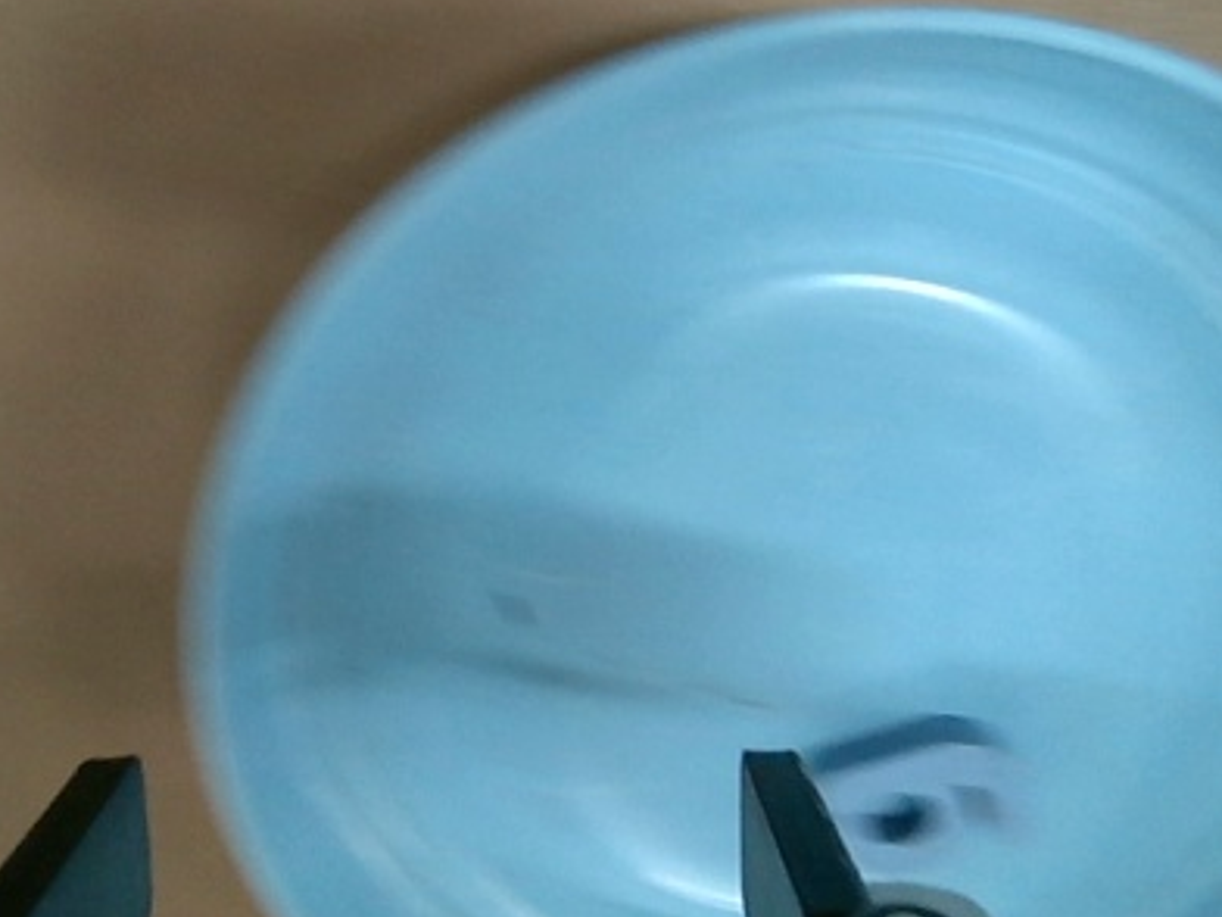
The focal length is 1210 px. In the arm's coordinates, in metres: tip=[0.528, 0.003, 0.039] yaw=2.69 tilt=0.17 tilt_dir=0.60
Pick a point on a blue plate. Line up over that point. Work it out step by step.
Blue plate: pixel (946, 403)
Where the gripper would land: (475, 646)
Offset right in the image ≈ 0.075 m
Offset up in the image ≈ 0.043 m
Image right, in the arm's axes = (cos(yaw), sin(yaw)) = (cos(2.69), sin(2.69)) = (-0.900, 0.436)
Image up, in the arm's axes = (-sin(yaw), cos(yaw)) = (-0.436, -0.900)
Move = offset right · image right + offset up · image up = 0.075 · (-0.900, 0.436) + 0.043 · (-0.436, -0.900) = (-0.086, -0.006) m
Target = tip + move = (0.528, 0.003) + (-0.086, -0.006) = (0.442, -0.003) m
Distance to move = √((-0.086)² + (-0.006)²) = 0.086 m
Already lined up (within 0.02 m)? 0.086 ≥ 0.02, so no
